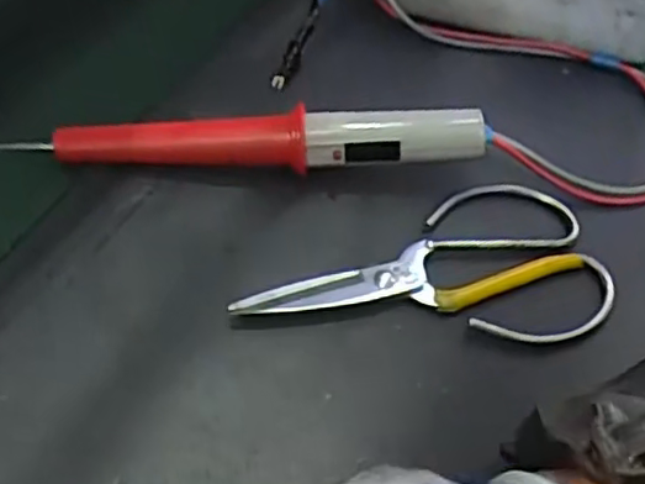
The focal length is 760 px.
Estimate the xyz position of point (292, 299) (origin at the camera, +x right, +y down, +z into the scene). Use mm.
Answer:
(-16, 30, 400)

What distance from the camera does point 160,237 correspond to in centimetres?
43.6

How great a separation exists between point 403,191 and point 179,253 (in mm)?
137

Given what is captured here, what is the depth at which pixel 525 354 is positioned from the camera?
1.310 ft

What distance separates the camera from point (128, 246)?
1.398 feet

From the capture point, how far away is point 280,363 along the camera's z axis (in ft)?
1.252

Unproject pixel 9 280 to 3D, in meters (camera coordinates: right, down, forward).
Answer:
(-0.169, 0.021, 0.407)

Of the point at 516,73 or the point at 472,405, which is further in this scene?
the point at 516,73

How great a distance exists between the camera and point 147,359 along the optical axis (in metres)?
0.378

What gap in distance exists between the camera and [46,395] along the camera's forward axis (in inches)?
14.49

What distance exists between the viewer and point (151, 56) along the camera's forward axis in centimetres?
58.1

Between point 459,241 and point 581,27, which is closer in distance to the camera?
point 459,241

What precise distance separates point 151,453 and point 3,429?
0.073 meters

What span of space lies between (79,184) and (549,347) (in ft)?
0.912

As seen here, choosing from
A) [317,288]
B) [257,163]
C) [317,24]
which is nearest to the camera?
[317,288]

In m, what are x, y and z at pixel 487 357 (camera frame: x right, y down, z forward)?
(0.086, 0.060, 0.398)

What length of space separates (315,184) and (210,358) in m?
0.129

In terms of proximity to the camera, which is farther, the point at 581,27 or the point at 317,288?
the point at 581,27

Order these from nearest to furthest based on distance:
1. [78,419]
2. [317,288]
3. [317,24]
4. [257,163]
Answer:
[78,419] < [317,288] < [257,163] < [317,24]

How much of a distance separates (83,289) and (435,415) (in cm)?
19.5

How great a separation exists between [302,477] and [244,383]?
0.174 feet

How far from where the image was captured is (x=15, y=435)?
0.356m

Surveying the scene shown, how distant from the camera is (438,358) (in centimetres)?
39.5
